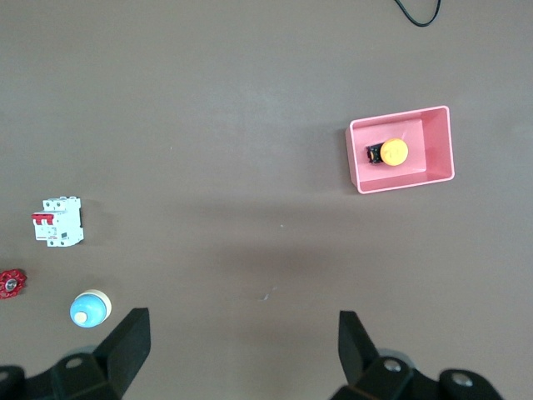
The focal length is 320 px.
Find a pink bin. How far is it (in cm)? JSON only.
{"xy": [422, 128], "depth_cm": 53.3}
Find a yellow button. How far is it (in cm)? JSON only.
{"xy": [395, 150], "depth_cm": 46.1}
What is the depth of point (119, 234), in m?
0.567
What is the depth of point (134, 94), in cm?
53.3
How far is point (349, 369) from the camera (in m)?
0.128
